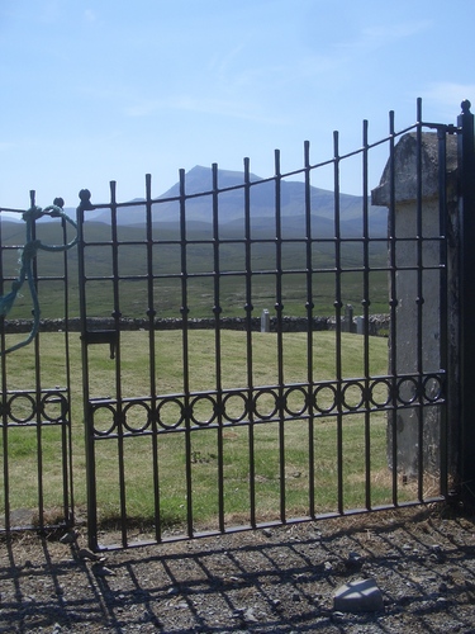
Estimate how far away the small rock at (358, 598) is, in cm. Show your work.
Edges: (332, 596), (382, 596)
Actual span ≈ 28.2 cm
Apparent span = 382 - 332 = 50 px
Focal length ≈ 740 px
Depth = focal length · actual span / apparent span = 740 · 28.2 / 50 = 417.4 cm
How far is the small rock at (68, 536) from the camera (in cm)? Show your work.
Edges: (63, 543), (77, 530)
Actual span ≈ 13.5 cm
Apparent span = √((77 - 63)² + (543 - 530)²) = 19 px
Depth = focal length · actual span / apparent span = 740 · 13.5 / 19 = 525.8 cm
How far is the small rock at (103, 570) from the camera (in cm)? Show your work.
Edges: (93, 573), (115, 572)
Actual span ≈ 13.6 cm
Apparent span = √((115 - 93)² + (573 - 572)²) = 22 px
Depth = focal length · actual span / apparent span = 740 · 13.6 / 22 = 457.5 cm
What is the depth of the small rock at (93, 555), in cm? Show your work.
Edges: (78, 551), (105, 559)
Actual span ≈ 19.1 cm
Apparent span = √((105 - 78)² + (559 - 551)²) = 28 px
Depth = focal length · actual span / apparent span = 740 · 19.1 / 28 = 504.8 cm
